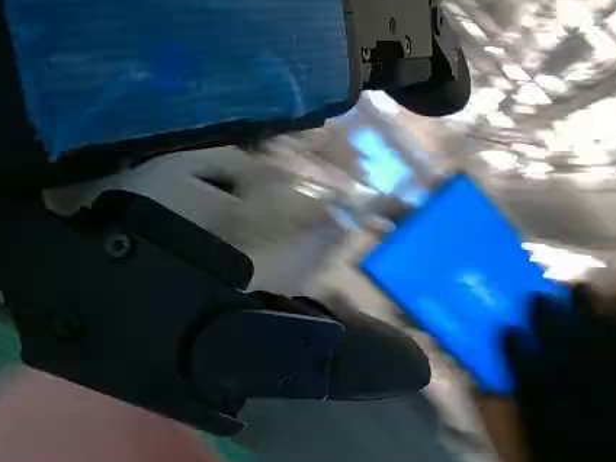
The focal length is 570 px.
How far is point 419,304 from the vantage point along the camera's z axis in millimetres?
1434

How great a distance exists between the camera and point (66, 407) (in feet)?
1.156

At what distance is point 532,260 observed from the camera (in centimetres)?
144.0

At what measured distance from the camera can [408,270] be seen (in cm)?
140.9

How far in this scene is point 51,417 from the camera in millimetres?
345

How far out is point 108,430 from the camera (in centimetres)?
38.2

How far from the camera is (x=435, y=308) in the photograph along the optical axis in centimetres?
144.1

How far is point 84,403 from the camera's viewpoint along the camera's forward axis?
1.196 ft

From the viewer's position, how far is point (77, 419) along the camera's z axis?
36.4 centimetres

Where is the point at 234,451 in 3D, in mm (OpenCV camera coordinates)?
(-77, 237, 634)

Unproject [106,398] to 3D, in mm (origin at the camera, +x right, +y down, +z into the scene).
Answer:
(-126, 105, 376)
